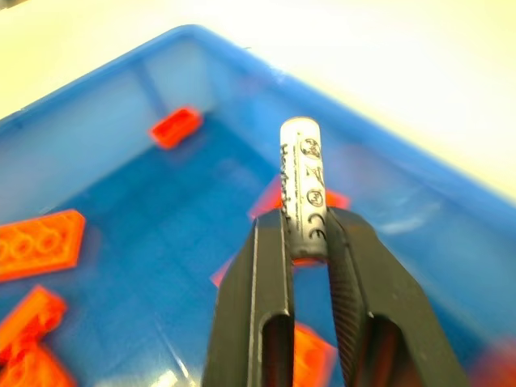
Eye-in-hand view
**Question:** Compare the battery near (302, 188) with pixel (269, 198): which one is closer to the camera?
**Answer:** It looks like the battery near (302, 188) is nearer.

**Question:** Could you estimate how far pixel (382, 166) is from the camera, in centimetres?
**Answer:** Roughly 12.6 centimetres.

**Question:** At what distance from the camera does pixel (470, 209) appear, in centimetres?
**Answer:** Around 10.6 centimetres.

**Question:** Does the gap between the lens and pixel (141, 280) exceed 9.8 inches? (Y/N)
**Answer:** N

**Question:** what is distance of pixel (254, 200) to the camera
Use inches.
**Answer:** Estimated at 7.5 inches.

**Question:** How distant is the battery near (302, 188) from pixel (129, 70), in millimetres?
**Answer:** About 155 millimetres, straight-line.

